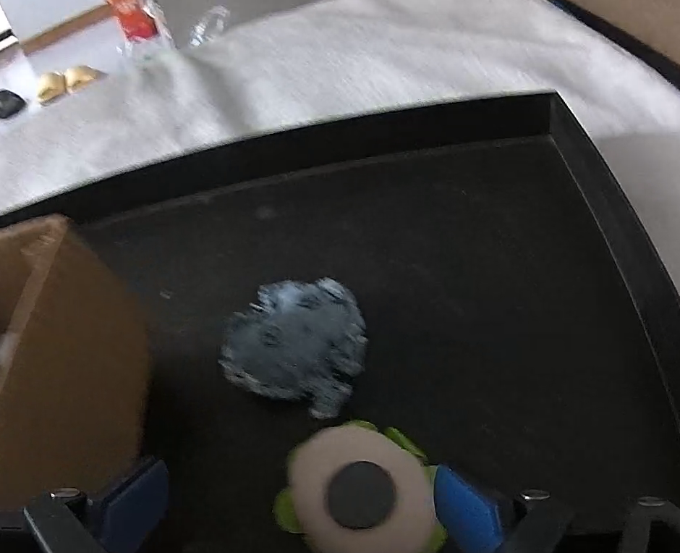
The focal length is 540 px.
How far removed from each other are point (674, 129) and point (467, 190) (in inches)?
6.20

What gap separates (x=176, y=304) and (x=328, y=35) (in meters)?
0.314

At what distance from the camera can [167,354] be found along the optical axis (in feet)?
0.806

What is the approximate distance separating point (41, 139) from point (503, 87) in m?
0.418

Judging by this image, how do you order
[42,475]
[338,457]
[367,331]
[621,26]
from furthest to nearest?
[621,26]
[367,331]
[338,457]
[42,475]

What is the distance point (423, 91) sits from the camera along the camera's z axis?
36.5cm

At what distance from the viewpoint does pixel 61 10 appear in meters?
2.051

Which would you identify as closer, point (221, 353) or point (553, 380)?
point (553, 380)

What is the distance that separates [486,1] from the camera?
45.4 cm

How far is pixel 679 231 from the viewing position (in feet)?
0.785

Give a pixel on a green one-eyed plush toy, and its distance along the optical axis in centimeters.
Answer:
(361,518), 15.5 centimeters

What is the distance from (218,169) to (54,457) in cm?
20.6

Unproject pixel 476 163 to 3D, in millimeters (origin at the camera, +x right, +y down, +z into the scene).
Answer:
(78, -65, 297)

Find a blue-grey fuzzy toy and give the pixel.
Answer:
(296, 347)

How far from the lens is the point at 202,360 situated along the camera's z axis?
24.0 cm

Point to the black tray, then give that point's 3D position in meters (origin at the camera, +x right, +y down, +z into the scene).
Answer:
[639,263], at (0.133, -0.009, 0.213)

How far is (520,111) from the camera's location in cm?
29.4

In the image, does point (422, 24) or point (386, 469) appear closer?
point (386, 469)

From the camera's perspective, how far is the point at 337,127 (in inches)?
11.82

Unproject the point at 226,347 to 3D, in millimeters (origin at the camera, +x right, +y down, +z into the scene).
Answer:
(-48, 30, 223)
